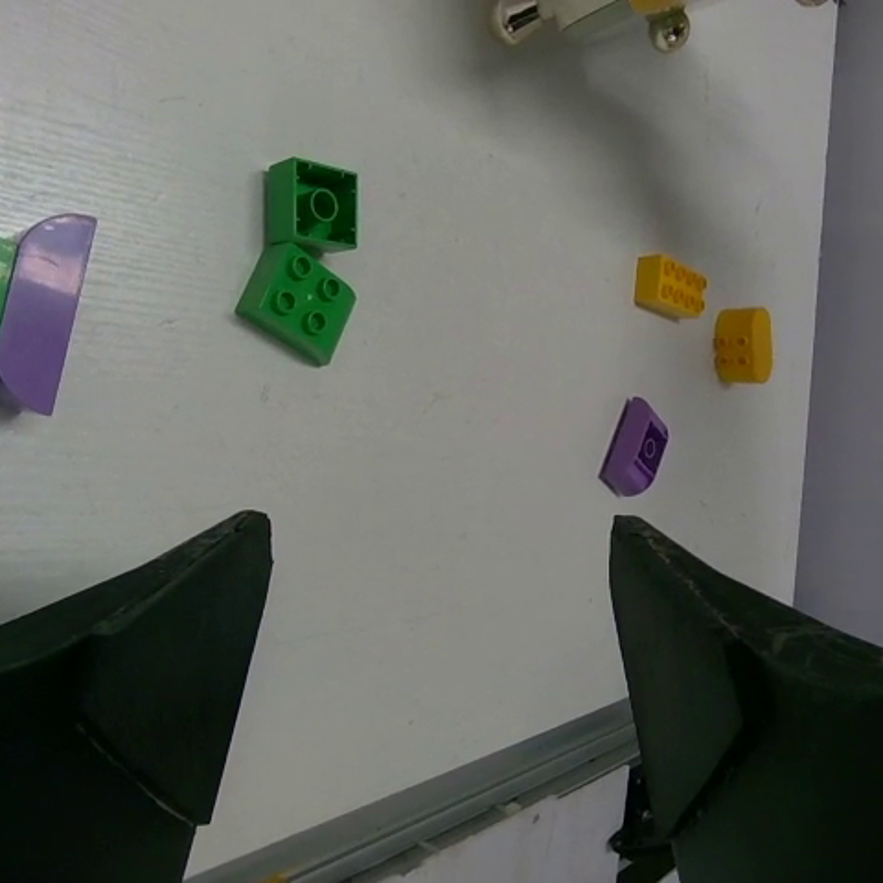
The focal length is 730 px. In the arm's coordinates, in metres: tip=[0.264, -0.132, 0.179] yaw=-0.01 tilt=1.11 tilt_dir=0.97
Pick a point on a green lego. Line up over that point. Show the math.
Green lego: pixel (295, 298)
Going straight down, the gripper lands at: (110, 479)
Offset right in the image ≈ 0.062 m
Offset up in the image ≈ 0.070 m
Image right, in the arm's axes = (cos(yaw), sin(yaw)) = (cos(-0.01), sin(-0.01)) = (1.000, -0.010)
Image up, in the arm's axes = (-sin(yaw), cos(yaw)) = (0.010, 1.000)
Move = offset right × image right + offset up × image up = 0.062 × (1.000, -0.010) + 0.070 × (0.010, 1.000) = (0.063, 0.069) m
New position = tip + move = (0.264, -0.132) + (0.063, 0.069) = (0.327, -0.063) m
Length of the move = √(0.063² + 0.069²) = 0.093 m
Already lined up (within 0.02 m)? 0.093 ≥ 0.02, so no
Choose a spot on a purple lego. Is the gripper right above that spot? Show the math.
Purple lego: pixel (642, 433)
Going straight down, the gripper lands at: (110, 479)
Offset right in the image ≈ 0.334 m
Offset up in the image ≈ 0.011 m
Image right, in the arm's axes = (cos(yaw), sin(yaw)) = (cos(-0.01), sin(-0.01)) = (1.000, -0.010)
Image up, in the arm's axes = (-sin(yaw), cos(yaw)) = (0.010, 1.000)
Move = offset right × image right + offset up × image up = 0.334 × (1.000, -0.010) + 0.011 × (0.010, 1.000) = (0.334, 0.008) m
New position = tip + move = (0.264, -0.132) + (0.334, 0.008) = (0.598, -0.124) m
Length of the move = √(0.334² + 0.008²) = 0.334 m
Lined up (within 0.02 m)? 0.334 ≥ 0.02, so no
